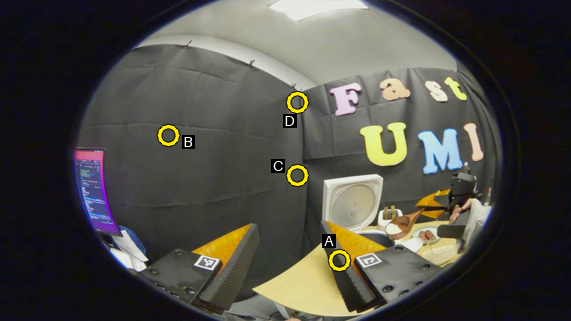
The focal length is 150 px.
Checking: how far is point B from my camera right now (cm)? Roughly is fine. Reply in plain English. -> That's 48cm.
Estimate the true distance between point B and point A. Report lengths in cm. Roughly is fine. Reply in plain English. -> The distance is about 73cm.
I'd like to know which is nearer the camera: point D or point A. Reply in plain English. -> The nearer one is point A.
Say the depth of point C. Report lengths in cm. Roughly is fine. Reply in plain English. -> Maybe 118cm.
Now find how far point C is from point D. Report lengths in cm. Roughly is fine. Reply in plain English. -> Close to 89cm.
